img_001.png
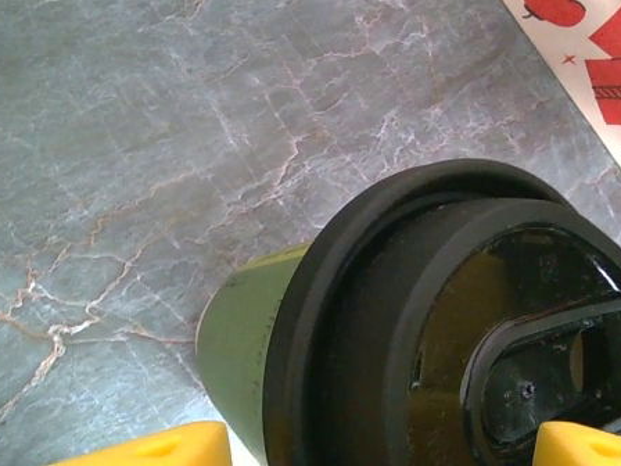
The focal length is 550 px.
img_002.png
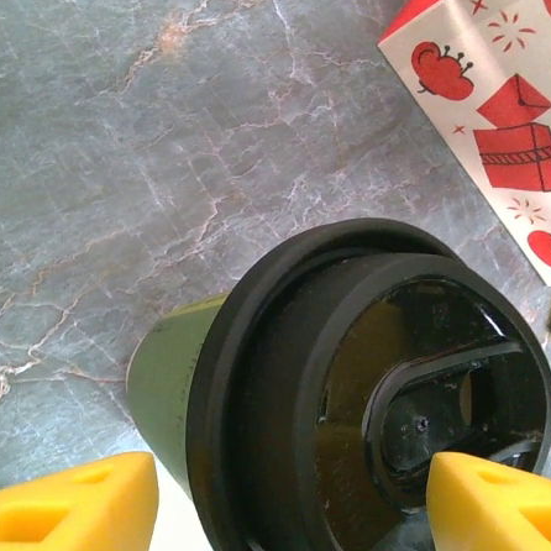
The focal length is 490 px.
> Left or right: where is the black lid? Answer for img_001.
right
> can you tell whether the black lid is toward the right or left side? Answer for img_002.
right
